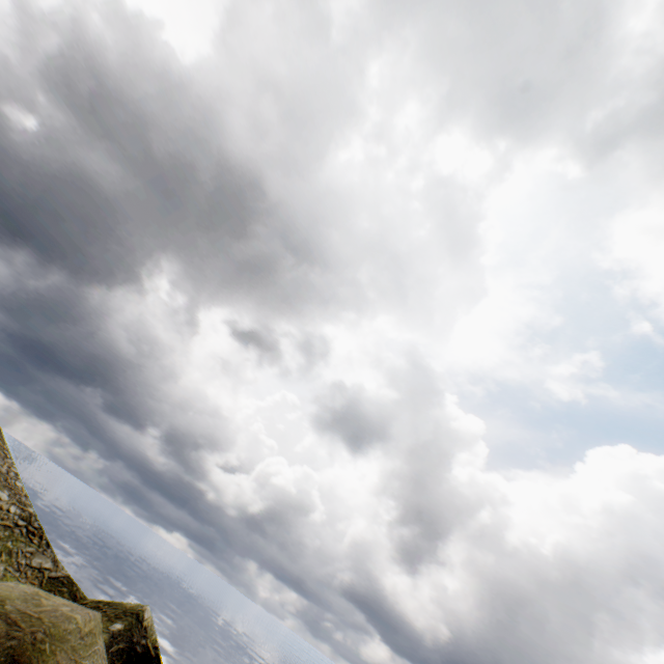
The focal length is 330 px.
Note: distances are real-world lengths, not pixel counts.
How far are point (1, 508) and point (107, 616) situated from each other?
15059mm

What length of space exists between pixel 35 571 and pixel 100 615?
23481 mm

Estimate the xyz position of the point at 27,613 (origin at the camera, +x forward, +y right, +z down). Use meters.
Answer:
(13.08, -12.00, 11.10)

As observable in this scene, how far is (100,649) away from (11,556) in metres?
25.1

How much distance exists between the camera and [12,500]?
33656 mm

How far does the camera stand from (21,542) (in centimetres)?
3130

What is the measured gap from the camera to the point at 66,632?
43.8 ft

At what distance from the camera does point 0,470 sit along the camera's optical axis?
35.2 m

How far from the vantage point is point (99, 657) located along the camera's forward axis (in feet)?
46.0

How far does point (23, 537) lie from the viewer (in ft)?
104

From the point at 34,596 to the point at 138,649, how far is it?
20.2 m

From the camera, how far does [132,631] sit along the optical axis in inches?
1115

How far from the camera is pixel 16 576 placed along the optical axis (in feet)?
94.6

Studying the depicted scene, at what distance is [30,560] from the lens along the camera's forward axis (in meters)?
30.7

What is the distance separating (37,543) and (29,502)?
5114 mm

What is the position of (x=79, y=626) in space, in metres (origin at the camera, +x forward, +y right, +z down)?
(13.98, -10.64, 12.39)

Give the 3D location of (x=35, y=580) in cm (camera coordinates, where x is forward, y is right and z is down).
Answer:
(2955, -2636, 2211)
